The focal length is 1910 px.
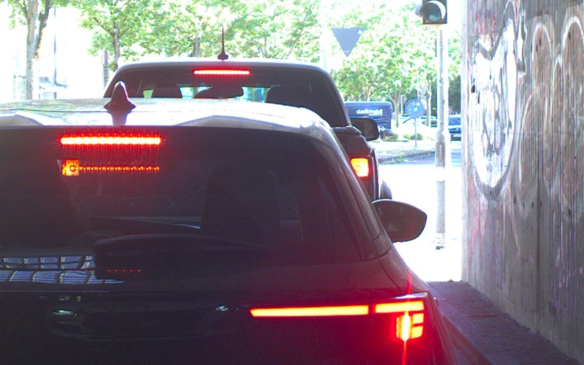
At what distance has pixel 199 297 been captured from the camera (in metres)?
4.38

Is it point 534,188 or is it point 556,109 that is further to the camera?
point 534,188

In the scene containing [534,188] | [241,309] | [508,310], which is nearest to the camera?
[241,309]

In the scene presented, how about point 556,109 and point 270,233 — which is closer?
point 270,233

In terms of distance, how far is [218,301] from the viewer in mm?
4372

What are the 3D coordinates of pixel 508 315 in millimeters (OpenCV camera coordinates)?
(1516, 926, 13394)

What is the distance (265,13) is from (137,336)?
7403 cm

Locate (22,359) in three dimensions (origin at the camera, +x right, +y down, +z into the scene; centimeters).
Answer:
(-62, 40, 437)

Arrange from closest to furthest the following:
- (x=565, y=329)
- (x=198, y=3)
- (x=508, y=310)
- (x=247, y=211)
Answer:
1. (x=247, y=211)
2. (x=565, y=329)
3. (x=508, y=310)
4. (x=198, y=3)

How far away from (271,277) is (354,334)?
237mm

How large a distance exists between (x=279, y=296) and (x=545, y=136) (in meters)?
8.01

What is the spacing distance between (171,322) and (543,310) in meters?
8.17

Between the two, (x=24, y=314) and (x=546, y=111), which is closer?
(x=24, y=314)

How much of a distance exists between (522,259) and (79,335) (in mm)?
9221

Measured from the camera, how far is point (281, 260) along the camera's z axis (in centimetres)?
450

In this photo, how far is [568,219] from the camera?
451 inches

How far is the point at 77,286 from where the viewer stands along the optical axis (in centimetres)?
452

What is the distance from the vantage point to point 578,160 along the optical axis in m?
11.1

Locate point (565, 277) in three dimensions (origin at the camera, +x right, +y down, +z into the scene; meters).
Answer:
(1.65, 0.57, 11.51)

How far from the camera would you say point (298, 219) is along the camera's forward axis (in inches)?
181

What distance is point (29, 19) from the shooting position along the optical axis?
67.3 m

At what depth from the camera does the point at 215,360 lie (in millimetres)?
4313

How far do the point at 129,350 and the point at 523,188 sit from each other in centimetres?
914
